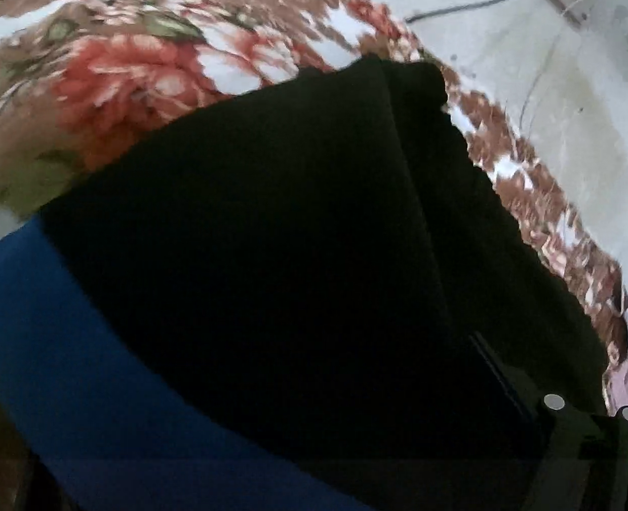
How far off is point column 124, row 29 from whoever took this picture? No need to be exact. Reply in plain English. The z-distance from the camera to point column 124, row 29 is 14cm.
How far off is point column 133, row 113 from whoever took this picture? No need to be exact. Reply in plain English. The z-distance from the camera to point column 133, row 113 is 12cm.
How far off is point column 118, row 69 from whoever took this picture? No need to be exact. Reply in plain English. The z-distance from the camera to point column 118, row 69 is 12cm.
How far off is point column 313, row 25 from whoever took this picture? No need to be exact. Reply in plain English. The z-distance from the camera to point column 313, row 25 is 34cm.
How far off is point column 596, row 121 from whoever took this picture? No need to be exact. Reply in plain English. The z-distance from the camera to point column 596, row 121 is 49cm.
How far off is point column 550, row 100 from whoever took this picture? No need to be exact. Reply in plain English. The z-distance from the camera to point column 550, row 100 is 53cm.
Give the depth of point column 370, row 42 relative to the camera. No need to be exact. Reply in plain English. From the viewpoint of this photo, point column 370, row 42 is 42cm away.
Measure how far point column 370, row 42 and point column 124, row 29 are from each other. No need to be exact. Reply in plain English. From point column 370, row 42 to point column 124, row 29 it is 41cm.
